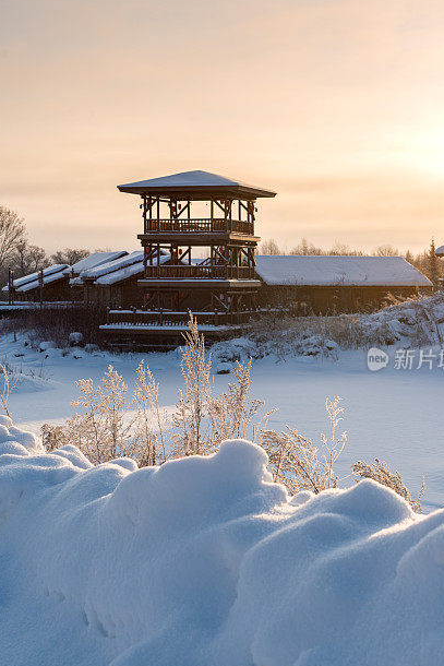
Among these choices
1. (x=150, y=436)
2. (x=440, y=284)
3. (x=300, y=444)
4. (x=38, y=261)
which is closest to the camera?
(x=300, y=444)

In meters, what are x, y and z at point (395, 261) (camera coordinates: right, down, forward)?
(10.79, -4.44, 41.56)

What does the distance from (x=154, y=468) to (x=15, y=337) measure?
1135 inches

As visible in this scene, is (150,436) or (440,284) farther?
(440,284)

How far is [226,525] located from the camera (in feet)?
8.10

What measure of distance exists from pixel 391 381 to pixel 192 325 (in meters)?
10.7

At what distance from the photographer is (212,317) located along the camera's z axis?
27.1 m

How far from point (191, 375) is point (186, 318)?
20.4m

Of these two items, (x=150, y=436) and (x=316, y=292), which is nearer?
(x=150, y=436)

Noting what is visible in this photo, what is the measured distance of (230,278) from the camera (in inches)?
1082

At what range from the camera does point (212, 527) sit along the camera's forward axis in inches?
98.6

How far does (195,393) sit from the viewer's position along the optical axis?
260 inches

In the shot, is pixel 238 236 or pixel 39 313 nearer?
pixel 238 236

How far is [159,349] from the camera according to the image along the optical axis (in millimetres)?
26566

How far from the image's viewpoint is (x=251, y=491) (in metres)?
2.73

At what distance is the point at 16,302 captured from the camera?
45.9m

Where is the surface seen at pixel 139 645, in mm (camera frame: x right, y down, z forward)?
(-272, 1024, 2173)

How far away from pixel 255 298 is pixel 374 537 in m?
32.0

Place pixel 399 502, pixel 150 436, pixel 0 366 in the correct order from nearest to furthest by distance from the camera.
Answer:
pixel 399 502, pixel 150 436, pixel 0 366

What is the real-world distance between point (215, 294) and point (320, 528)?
86.2 ft

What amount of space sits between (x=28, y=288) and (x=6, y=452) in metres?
46.4

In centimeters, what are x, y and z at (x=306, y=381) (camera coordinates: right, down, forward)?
(216, 125, 1714)

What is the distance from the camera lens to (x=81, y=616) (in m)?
2.71
